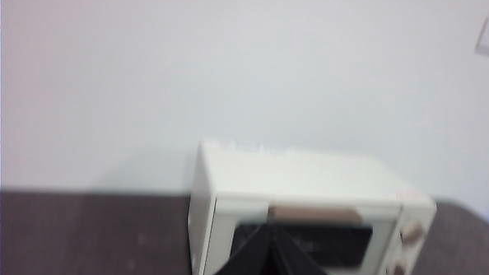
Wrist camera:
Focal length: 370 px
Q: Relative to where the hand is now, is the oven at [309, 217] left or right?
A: right
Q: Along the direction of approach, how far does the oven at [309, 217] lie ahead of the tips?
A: roughly 359 mm
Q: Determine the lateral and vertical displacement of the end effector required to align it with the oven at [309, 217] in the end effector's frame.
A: right by 54 mm, down by 187 mm
